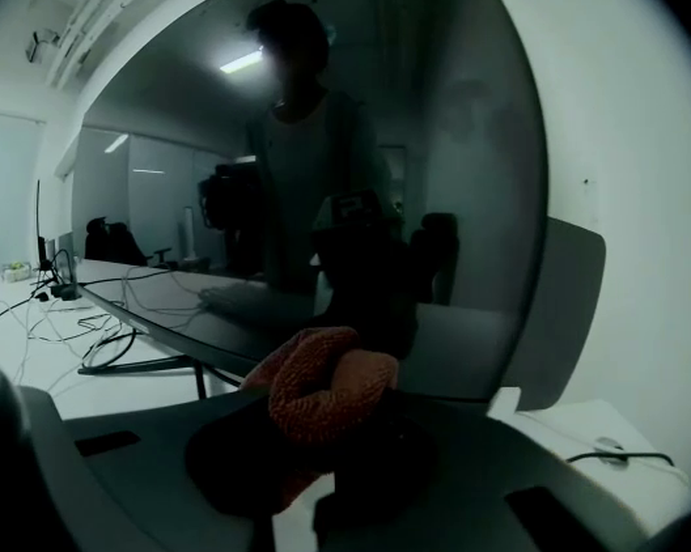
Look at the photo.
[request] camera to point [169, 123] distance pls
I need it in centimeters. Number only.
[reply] 8.3
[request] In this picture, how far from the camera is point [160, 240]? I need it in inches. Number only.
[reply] 4.2
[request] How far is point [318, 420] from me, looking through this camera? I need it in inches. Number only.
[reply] 2.5
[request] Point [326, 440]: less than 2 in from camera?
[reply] no
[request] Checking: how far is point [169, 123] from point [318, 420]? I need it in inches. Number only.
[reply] 7.6
